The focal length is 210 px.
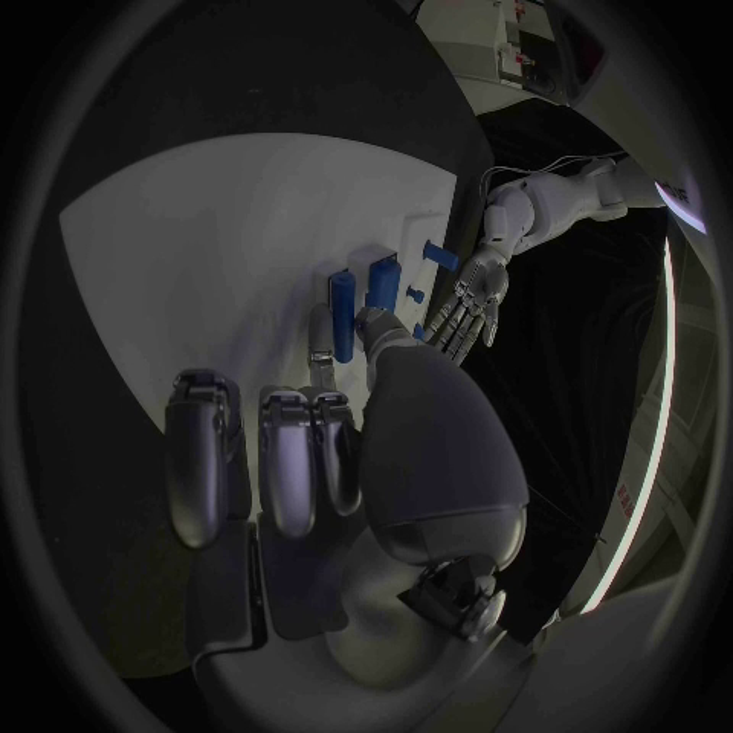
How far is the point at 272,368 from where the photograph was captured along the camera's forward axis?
0.14 meters

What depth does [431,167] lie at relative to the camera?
18.9 cm

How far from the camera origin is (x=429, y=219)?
23.4 cm

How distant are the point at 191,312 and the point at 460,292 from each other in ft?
1.12

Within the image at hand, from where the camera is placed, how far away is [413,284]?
0.28 meters

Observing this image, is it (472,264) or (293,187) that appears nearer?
(293,187)

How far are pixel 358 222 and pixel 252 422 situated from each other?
148mm

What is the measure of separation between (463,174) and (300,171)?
1.161 feet

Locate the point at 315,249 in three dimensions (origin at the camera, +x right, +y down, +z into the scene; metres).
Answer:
(-0.030, -0.061, 0.125)

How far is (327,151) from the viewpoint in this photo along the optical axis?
3.73 inches

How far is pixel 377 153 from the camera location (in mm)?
124

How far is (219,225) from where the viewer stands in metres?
0.07

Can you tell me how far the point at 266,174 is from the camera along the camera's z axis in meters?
0.08

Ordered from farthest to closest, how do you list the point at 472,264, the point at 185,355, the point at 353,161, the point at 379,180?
1. the point at 472,264
2. the point at 379,180
3. the point at 353,161
4. the point at 185,355

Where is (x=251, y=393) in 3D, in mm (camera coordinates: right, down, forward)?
(-78, 15, 132)

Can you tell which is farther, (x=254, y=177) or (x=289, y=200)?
(x=289, y=200)

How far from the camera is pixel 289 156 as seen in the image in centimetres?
8.0

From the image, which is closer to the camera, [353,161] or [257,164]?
[257,164]

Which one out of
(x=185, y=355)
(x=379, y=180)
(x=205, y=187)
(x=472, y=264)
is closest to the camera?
(x=205, y=187)

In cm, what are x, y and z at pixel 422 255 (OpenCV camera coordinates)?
(8.4, -12.2, 26.1)

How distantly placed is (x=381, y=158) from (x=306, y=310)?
113 millimetres

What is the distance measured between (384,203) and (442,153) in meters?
0.15

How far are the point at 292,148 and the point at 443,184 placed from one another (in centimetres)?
23.8
